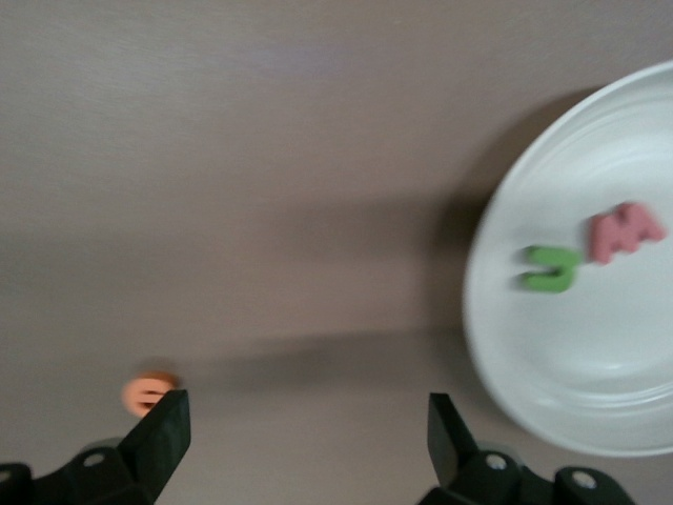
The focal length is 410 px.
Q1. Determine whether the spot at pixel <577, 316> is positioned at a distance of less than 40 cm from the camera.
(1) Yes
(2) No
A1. 1

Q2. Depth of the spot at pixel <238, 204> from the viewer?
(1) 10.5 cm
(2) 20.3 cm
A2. 2

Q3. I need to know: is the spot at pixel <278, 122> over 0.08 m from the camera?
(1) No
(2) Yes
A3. 2

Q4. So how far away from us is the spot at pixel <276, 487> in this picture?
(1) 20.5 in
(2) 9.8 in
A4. 2

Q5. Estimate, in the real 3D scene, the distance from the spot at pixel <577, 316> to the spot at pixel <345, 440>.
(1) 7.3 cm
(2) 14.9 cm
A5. 2

